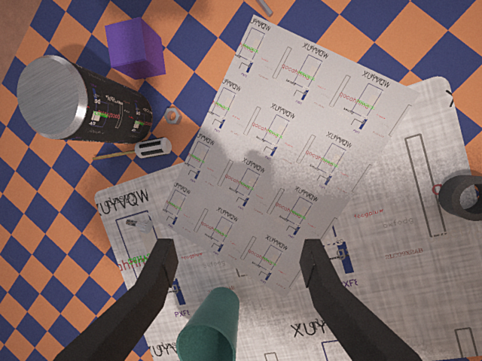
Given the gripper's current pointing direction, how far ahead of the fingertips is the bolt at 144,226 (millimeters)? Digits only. 127
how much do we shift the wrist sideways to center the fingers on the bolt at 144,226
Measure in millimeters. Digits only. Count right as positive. -132
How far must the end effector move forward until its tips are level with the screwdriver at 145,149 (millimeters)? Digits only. 168
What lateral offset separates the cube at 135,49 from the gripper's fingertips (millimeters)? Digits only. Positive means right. -116
